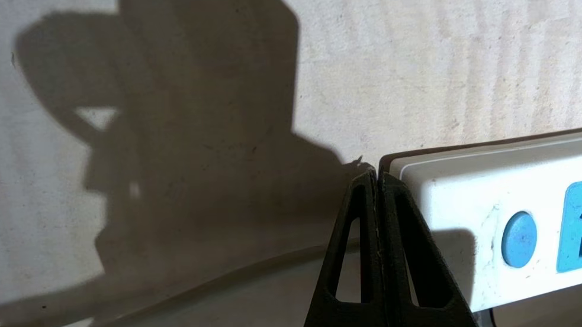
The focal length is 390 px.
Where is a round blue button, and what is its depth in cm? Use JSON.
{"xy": [519, 237], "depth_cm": 14.1}
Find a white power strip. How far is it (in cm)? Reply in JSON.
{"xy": [566, 210], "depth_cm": 14.6}
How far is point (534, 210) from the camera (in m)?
0.141
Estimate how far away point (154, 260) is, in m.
0.138
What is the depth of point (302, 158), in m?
0.142
